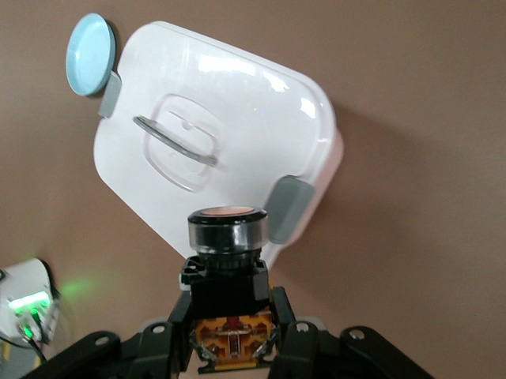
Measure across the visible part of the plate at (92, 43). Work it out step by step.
Actual size ≈ 18.3 cm
Opposite edges: (79, 94), (101, 16)
Size in the image = √((101 − 79)² + (94 − 16)²) = 81 px
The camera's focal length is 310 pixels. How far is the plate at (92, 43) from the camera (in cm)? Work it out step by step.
Distance = focal length × actual size ÷ size in the image = 310 × 18.3 ÷ 81 = 70.0 cm
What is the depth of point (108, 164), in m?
0.43
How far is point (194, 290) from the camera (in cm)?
12.6
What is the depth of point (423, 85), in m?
0.37
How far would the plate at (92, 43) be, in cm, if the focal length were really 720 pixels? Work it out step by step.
Distance = focal length × actual size ÷ size in the image = 720 × 18.3 ÷ 81 = 162.7 cm
